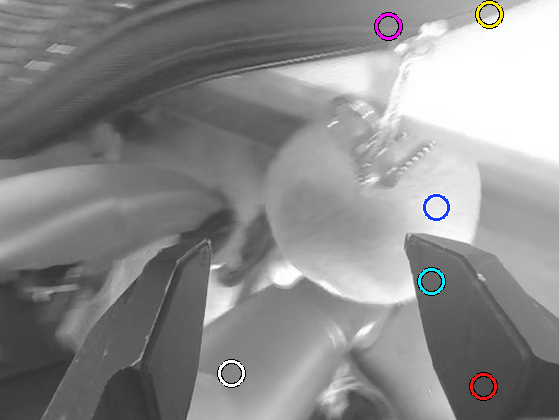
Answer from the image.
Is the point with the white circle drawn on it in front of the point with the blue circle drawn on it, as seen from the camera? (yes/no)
No.
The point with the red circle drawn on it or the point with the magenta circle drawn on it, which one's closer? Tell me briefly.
The point with the red circle drawn on it, it seems.
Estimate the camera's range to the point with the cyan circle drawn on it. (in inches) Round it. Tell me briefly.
Close to 4 in.
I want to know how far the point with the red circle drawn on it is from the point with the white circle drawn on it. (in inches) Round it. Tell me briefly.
My estimate is 8 in.
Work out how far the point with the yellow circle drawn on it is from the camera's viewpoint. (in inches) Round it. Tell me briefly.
The depth is 4 in.
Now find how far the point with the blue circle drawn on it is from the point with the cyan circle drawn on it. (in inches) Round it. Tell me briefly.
Somewhere around 2 in.
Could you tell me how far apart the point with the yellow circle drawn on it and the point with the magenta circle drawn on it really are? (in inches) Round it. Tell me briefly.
Roughly 1 in in a straight line.
